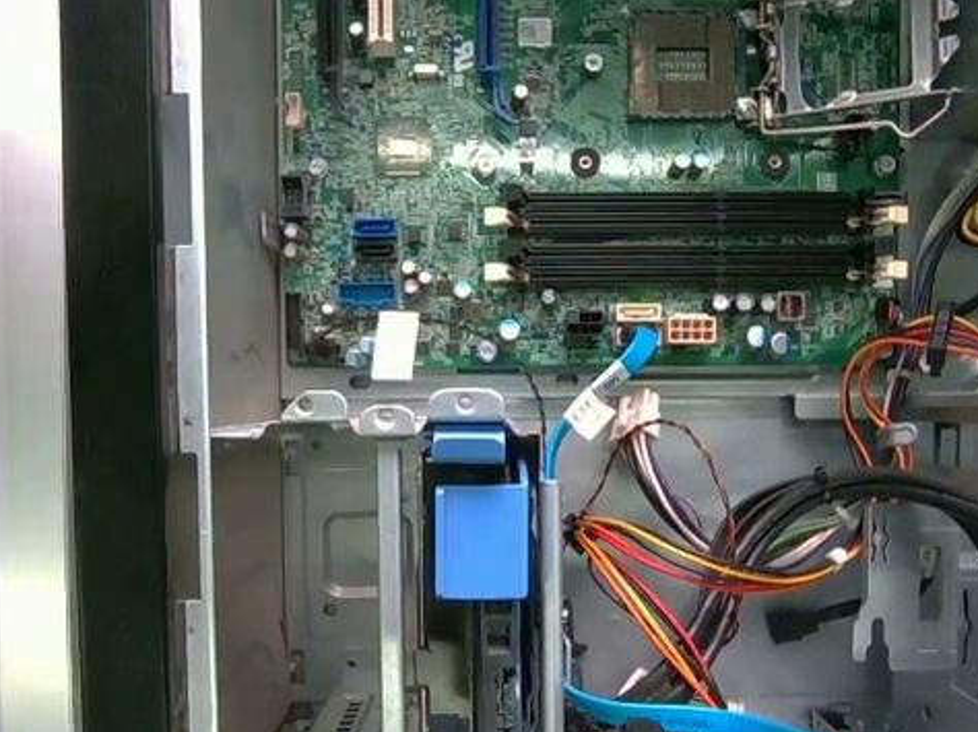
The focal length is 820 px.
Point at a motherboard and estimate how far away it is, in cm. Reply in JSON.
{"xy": [529, 159], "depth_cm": 31.9}
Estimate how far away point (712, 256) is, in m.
0.316
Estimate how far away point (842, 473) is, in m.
0.283
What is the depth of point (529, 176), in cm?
32.0
